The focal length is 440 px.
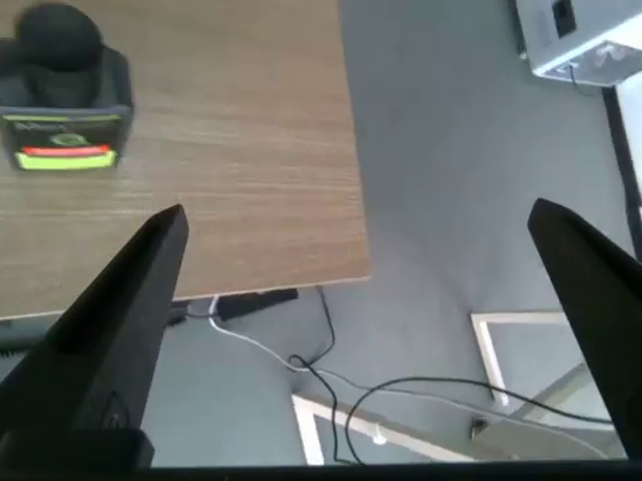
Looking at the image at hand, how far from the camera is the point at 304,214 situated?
46.0 centimetres

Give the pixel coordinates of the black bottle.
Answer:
(55,87)

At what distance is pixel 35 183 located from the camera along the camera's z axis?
0.336 meters

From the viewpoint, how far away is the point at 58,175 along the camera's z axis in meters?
0.346

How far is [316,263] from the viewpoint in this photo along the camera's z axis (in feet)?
1.501
